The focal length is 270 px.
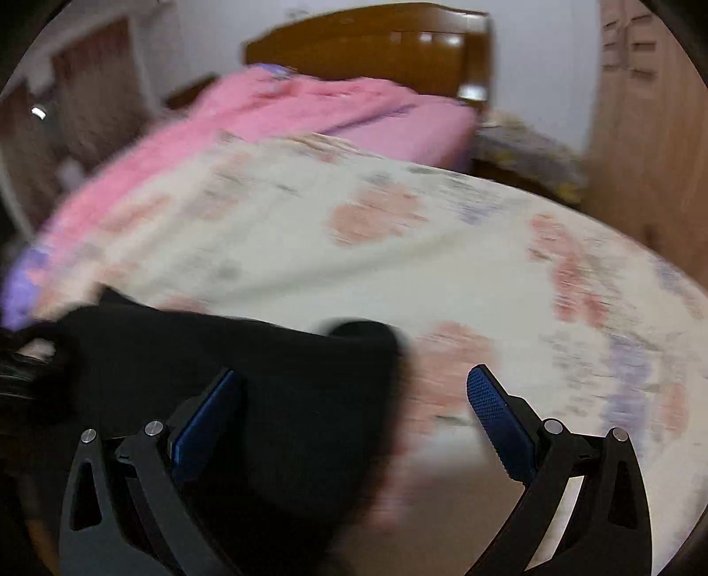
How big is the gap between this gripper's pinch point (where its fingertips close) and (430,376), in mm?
49

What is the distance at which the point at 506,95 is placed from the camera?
1.003 meters

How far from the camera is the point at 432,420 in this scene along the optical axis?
13.5 cm

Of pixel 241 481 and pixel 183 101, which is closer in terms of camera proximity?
pixel 241 481

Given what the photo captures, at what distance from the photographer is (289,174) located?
333 millimetres

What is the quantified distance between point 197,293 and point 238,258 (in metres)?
0.050

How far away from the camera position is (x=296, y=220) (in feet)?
0.855

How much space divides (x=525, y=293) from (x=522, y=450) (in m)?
0.147

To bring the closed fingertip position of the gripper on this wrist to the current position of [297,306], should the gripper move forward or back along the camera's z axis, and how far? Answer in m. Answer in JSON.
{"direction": "forward", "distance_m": 0.065}

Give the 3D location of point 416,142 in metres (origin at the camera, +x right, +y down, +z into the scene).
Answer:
(0.169, -0.430, 0.680)

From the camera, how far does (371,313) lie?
183mm

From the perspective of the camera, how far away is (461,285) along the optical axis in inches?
7.48

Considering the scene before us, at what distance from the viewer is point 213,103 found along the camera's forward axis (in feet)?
3.499

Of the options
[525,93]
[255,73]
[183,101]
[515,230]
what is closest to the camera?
[515,230]

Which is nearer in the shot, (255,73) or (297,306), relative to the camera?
(297,306)

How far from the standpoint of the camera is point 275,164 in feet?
1.190

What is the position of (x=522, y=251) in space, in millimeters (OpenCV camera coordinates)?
(145, -38, 205)

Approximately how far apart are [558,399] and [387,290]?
0.463 ft

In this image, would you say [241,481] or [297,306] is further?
[297,306]

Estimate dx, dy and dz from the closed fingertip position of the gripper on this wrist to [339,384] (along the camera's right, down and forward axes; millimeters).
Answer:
(-9, 4, -10)

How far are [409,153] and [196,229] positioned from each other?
55.7 cm

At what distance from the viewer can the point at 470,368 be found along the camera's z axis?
5.92 inches

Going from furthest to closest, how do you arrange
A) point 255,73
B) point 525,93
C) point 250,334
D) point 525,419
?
point 255,73
point 525,93
point 250,334
point 525,419

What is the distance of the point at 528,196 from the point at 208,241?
0.361m

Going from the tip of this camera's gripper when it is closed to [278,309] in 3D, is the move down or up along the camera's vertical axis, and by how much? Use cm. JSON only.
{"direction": "up", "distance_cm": 2.5}

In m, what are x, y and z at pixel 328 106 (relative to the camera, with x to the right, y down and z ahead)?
(-0.101, -0.674, 0.814)
